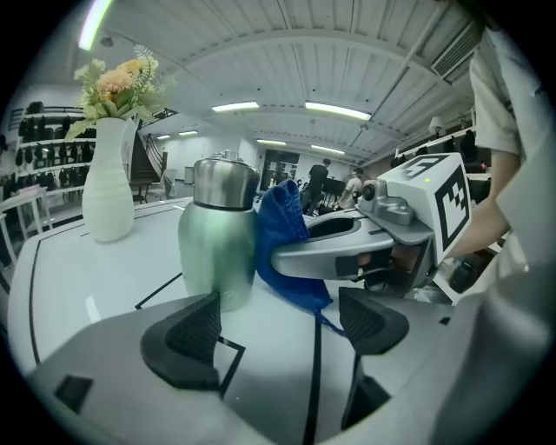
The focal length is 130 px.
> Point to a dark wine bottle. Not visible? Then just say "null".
null
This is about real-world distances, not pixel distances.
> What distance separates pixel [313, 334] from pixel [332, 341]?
approx. 2 cm
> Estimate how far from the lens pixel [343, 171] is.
approx. 461 cm
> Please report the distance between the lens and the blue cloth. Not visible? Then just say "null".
approx. 12 cm
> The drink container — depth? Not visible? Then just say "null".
approx. 8 cm
